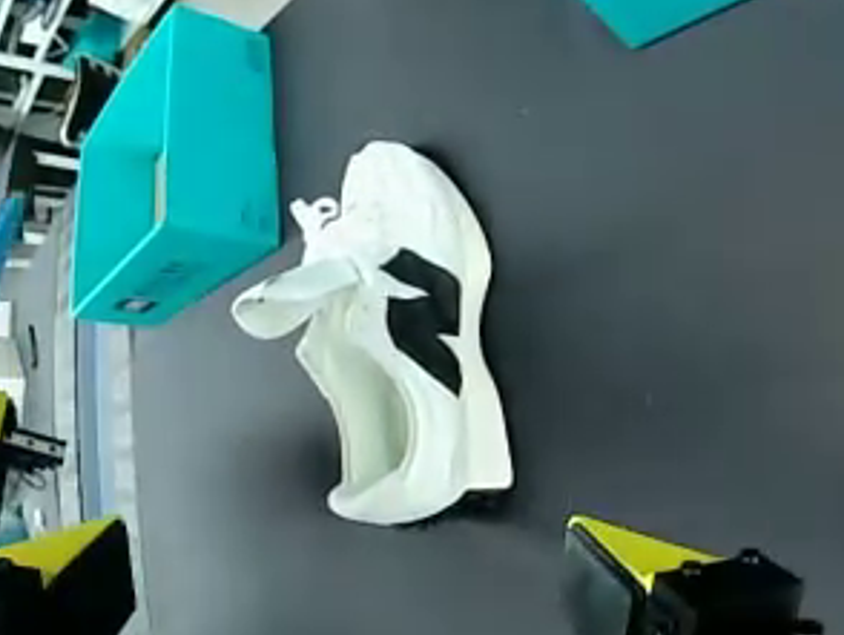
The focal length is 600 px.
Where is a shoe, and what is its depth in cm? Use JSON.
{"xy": [383, 297], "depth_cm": 39.2}
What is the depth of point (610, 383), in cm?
34.8
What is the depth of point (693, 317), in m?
0.309
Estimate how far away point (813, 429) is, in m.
0.245
